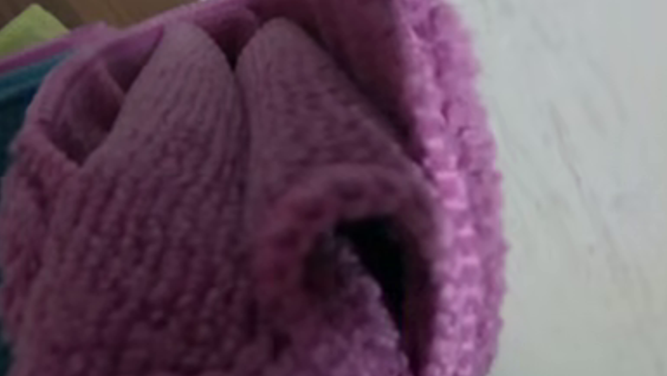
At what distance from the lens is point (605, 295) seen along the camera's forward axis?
427 mm

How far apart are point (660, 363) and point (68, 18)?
500mm

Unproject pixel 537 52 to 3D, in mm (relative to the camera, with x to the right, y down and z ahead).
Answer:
(121, -80, 319)

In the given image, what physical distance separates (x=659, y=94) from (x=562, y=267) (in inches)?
6.25

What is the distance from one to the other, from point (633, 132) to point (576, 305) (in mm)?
169

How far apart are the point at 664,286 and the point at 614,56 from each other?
20.2 centimetres

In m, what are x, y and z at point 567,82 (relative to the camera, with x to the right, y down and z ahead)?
(0.142, -0.064, 0.325)

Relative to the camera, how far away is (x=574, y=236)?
398 millimetres

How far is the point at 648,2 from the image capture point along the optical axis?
0.931 feet

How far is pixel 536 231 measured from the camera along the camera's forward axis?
40.3 cm

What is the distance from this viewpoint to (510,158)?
369 mm

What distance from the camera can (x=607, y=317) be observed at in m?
0.44

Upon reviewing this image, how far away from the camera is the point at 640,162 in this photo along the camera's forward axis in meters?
0.35

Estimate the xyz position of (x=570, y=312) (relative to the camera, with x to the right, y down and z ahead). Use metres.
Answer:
(0.195, 0.102, 0.449)

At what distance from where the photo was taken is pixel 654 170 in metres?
0.35

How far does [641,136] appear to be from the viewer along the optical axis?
335mm
